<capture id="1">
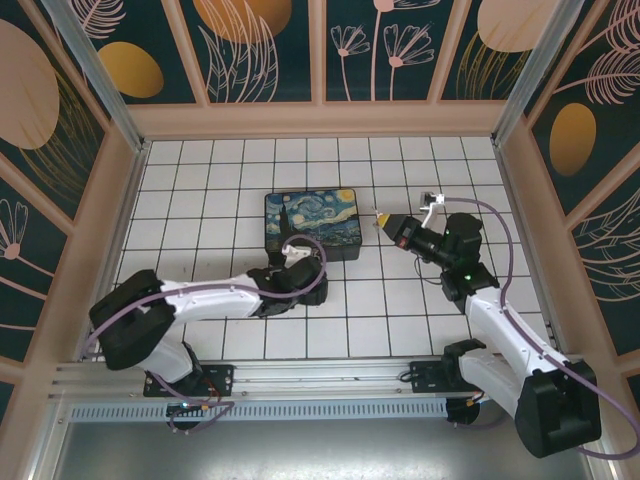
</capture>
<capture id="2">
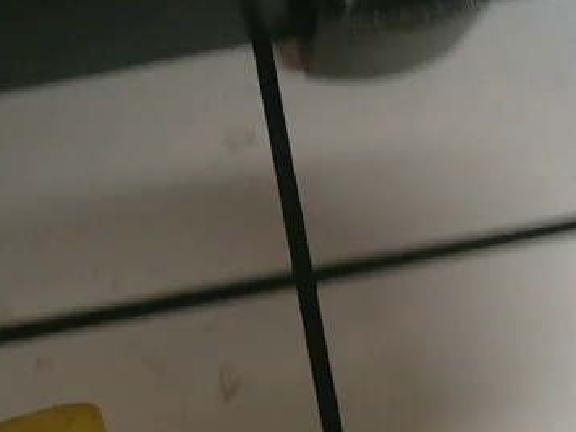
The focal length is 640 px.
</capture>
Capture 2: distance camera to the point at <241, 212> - 13 centimetres
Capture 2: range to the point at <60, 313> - 13 centimetres
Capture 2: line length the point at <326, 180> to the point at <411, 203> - 2 centimetres
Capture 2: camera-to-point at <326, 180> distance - 13 centimetres
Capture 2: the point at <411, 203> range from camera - 13 centimetres
